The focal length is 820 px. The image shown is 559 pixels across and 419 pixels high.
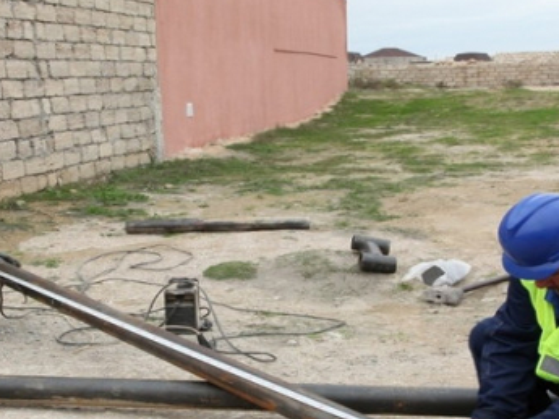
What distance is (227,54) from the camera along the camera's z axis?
52.9ft

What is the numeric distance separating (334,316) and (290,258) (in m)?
1.38

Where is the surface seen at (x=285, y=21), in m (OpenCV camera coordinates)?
(0.14, -4.55, 20.16)

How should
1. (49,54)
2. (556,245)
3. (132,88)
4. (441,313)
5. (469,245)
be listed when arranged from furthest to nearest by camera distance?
(132,88), (49,54), (469,245), (441,313), (556,245)

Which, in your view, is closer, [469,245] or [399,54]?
[469,245]

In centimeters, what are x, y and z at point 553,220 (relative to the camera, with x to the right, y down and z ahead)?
(79, 3, 241)

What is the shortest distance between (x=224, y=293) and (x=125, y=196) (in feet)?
15.0

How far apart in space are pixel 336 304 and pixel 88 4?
711 cm

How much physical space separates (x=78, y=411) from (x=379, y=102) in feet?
75.5

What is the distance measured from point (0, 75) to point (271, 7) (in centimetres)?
1051

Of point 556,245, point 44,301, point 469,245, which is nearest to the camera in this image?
point 556,245

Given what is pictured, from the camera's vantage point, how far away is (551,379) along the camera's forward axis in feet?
8.86

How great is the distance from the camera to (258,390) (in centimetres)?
323

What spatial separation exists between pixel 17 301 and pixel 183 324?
1.58 m

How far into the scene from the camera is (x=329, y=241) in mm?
7348

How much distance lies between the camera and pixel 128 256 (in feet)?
23.0

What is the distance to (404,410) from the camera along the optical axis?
3.31 m

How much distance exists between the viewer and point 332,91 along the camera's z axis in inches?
1062

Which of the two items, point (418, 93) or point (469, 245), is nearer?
point (469, 245)

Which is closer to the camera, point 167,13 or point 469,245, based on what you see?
point 469,245

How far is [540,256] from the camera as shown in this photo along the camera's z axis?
7.91ft

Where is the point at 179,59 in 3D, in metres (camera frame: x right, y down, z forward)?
(-1.72, -2.56, 13.97)

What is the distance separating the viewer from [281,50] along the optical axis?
1986 cm
